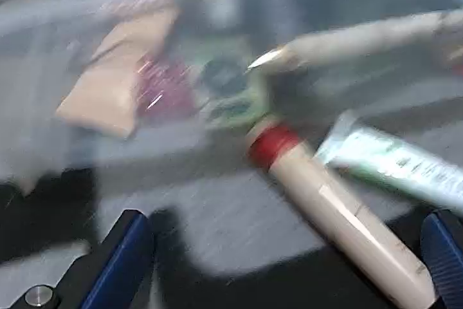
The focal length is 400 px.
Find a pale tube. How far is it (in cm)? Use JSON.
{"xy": [343, 218], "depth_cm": 11.7}
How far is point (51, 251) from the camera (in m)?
0.110
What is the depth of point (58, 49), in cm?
8.7
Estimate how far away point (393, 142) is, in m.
0.137
